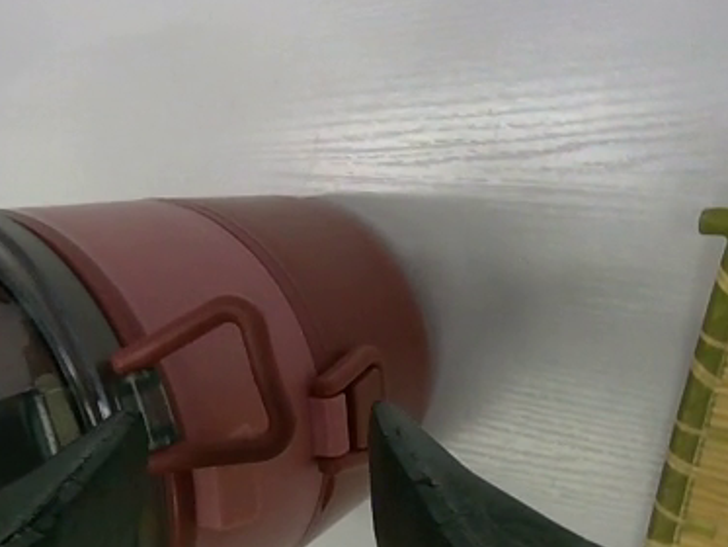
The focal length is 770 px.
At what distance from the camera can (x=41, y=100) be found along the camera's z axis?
430mm

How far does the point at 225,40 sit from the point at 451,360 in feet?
0.587

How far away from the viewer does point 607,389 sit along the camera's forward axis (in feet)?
0.954

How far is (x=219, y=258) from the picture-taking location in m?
0.214

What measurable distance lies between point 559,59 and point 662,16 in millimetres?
35

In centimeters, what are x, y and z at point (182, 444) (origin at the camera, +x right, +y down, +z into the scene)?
(-4.3, 4.0, 17.7)

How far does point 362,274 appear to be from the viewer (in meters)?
0.275

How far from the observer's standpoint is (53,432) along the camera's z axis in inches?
6.74

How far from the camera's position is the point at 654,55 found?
26.9cm

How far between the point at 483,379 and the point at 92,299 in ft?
0.589

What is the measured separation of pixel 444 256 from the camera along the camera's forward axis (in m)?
0.317

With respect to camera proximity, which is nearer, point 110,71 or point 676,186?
point 676,186

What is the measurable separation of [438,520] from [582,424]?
22.3cm

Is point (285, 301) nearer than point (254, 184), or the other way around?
point (285, 301)

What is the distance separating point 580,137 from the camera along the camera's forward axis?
0.285 metres

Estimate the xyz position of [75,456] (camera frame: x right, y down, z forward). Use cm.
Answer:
(-4.2, 2.7, 10.9)

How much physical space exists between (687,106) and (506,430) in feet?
0.443

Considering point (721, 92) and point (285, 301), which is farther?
point (721, 92)

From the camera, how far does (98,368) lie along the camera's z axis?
171mm

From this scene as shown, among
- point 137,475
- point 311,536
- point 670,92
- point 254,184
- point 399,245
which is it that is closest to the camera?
point 137,475

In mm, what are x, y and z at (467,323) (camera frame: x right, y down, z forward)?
(41, 20, 315)

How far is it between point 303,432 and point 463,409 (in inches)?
4.69

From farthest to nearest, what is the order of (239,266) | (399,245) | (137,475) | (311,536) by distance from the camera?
1. (399,245)
2. (311,536)
3. (239,266)
4. (137,475)
